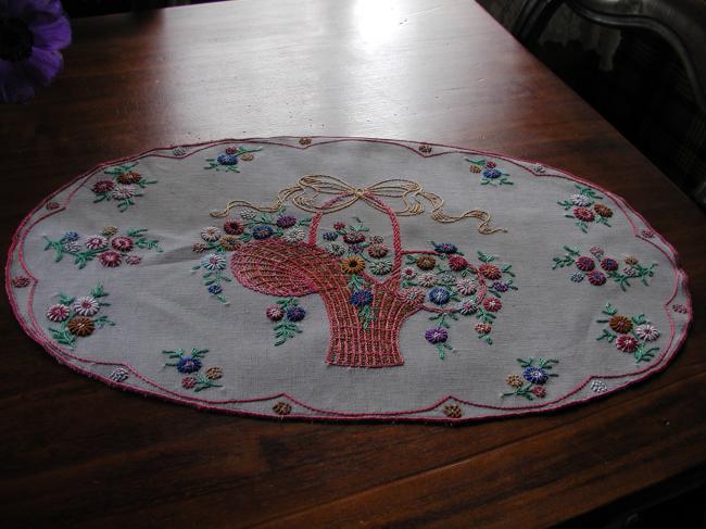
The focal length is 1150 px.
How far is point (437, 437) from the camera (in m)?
0.65
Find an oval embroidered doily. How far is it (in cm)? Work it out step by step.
Pixel: (348, 279)
Opposite edges: (11, 263), (684, 296)
Apparent size = sqrt((684 - 11)**2 + (296 - 263)**2) = 674 px
Real size ~ 42.5 cm
Distance = focal length * real size / apparent size = 1150 * 42.5 / 674 = 72.5 cm
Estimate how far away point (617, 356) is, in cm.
69.1
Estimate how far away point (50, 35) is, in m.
0.68
